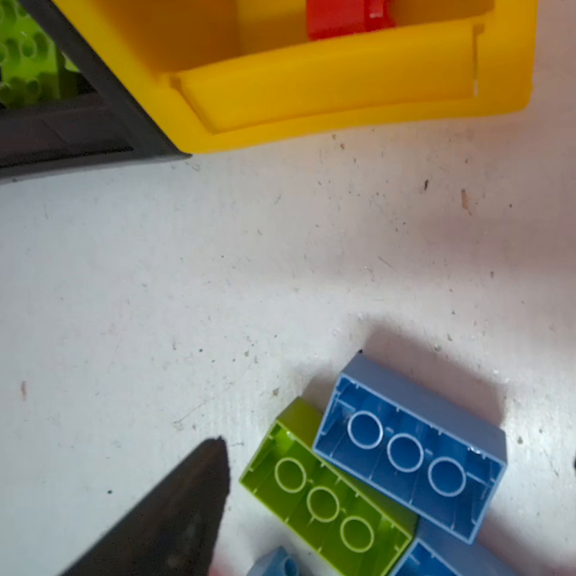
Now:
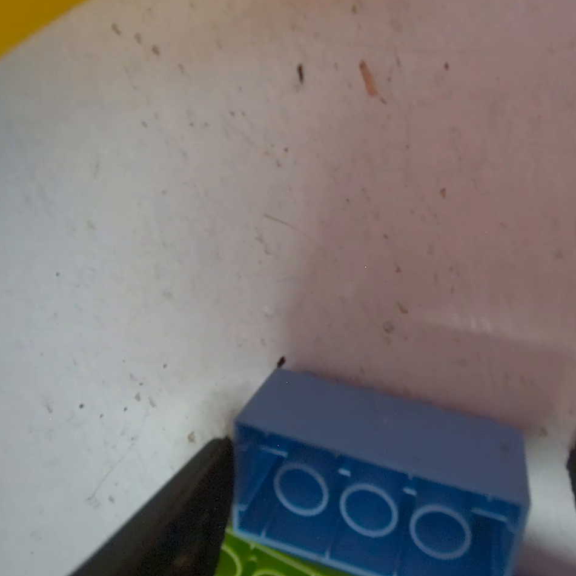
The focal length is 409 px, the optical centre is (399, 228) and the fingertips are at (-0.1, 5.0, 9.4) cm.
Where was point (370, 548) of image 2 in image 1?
[397, 480]
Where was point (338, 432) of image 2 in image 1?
[399, 400]
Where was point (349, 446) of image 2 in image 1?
[407, 405]
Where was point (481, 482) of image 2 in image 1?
[482, 447]
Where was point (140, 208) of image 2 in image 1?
[298, 230]
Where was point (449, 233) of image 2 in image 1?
[489, 298]
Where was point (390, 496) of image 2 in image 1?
[422, 445]
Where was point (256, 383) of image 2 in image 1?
[339, 362]
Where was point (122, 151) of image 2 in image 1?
[299, 194]
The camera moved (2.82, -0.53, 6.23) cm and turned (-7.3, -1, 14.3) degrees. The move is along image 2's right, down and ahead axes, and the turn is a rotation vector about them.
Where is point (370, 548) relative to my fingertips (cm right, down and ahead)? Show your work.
Same point in image 1: (397, 480)
Lens distortion: small
With the camera's turn undone = (397, 480) rotated by (7.3, 1, -14.3) degrees = (456, 406)
Parallax in y = 406 - 548 = -142 px
Pixels from centre = 406 - 228 = 178 px
Depth = (focal length · move down - pixels from centre · move ahead) / parallax = (409 · (-0.53) - 178 · 6.23) / (-142) = (-216.77 - 1108.94) / (-142) = -1325.71 / (-142) = 9.3 cm
Right of the camera ≈ -0.6 cm
Down from the camera ≈ 6.8 cm
Offset = (right, down, depth) - fingertips = (-0.6, 6.8, 9.3) - (-0.1, 5.0, 9.4) = (-0.5, 1.8, -0.1) cm
Between the fingers? maybe
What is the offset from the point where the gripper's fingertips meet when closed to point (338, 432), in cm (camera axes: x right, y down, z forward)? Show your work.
Same point in image 1: (399, 400)
Lens distortion: small
With the camera's turn undone = (399, 400) rotated by (7.3, 1, -14.3) degrees = (440, 336)
Parallax in x = 440 - 338 = 102 px
Pixels from centre = 440 - 399 = 41 px
Depth = (focal length · move right - pixels from centre · move ahead) / parallax = (409 · 2.82 - 41 · 6.23) / 102 = (1153.38 - 255.43) / 102 = 897.95 / 102 = 8.8 cm
Right of the camera ≈ -1.3 cm
Down from the camera ≈ 4.1 cm
Offset = (right, down, depth) - fingertips = (-1.3, 4.1, 8.8) - (-0.1, 5.0, 9.4) = (-1.2, -0.9, -0.6) cm
Between the fingers? maybe
